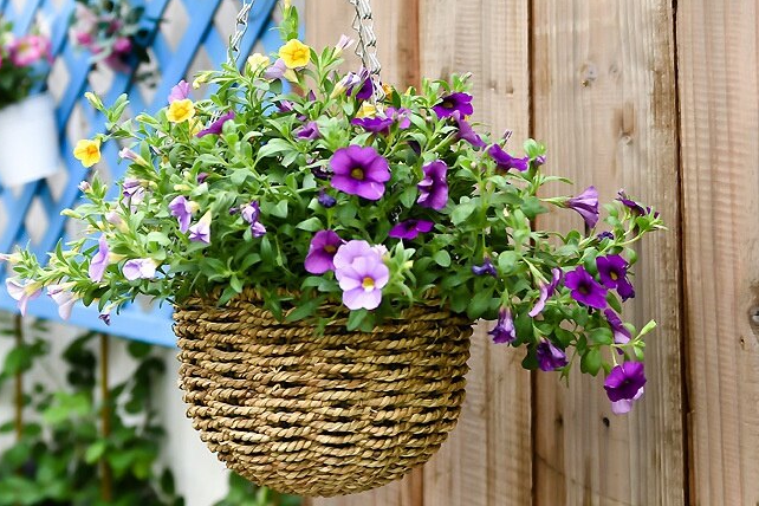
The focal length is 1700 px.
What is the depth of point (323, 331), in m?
1.236
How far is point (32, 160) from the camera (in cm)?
262.6
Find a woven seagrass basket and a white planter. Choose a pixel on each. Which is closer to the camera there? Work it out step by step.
Woven seagrass basket: pixel (319, 394), depth ≈ 123.8 cm
White planter: pixel (23, 140), depth ≈ 262.6 cm
Comparison: 123.8 < 262.6
Closer: woven seagrass basket
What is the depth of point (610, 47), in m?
1.409
